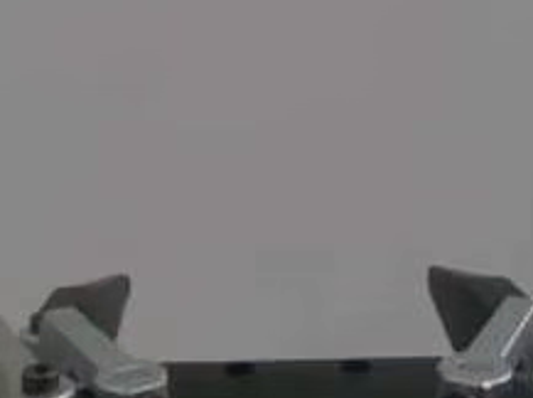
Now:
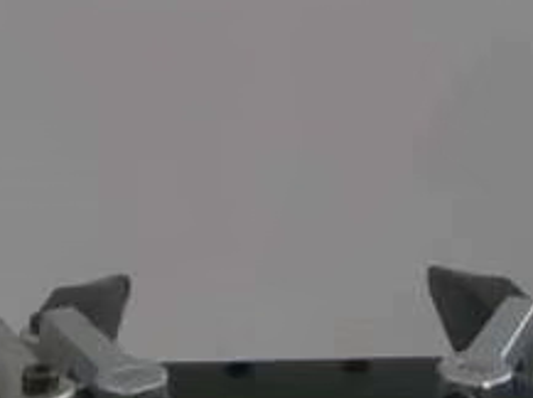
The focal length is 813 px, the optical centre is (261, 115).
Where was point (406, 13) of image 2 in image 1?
[517, 104]
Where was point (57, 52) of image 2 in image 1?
[128, 170]
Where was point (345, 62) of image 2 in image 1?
[449, 165]
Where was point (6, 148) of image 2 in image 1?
[75, 279]
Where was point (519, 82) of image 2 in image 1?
out of view
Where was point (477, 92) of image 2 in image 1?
out of view
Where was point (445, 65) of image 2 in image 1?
out of view
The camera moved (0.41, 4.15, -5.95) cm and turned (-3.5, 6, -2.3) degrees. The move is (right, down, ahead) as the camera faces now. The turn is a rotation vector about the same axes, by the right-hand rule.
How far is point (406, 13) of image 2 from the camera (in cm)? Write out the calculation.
Match in image 1: (517, 104)
Lens distortion: small
With the camera's turn undone = (517, 104) rotated by (3.5, -6, 2.3) degrees = (428, 64)
Parallax in y = 64 − 13 = 51 px
Pixels from centre = 64 − 115 = -51 px
Depth = (focal length × move down − pixels from centre × move ahead) ÷ parallax = (813 × 4.15 − (-51) × (-5.95)) ÷ 51 = (3373.95 − 303.45) ÷ 51 = 3070.5 ÷ 51 = 60.2 cm
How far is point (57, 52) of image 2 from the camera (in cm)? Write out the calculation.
Match in image 1: (128, 170)
Lens distortion: small
With the camera's turn undone = (128, 170) rotated by (3.5, -6, 2.3) degrees = (38, 114)
Parallax in y = 114 − 52 = 62 px
Pixels from centre = 114 − 115 = -1 px
Depth = (focal length × move down − pixels from centre × move ahead) ÷ parallax = (813 × 4.15 − (-1) × (-5.95)) ÷ 62 = (3373.95 − 5.95) ÷ 62 = 3368 ÷ 62 = 54.3 cm
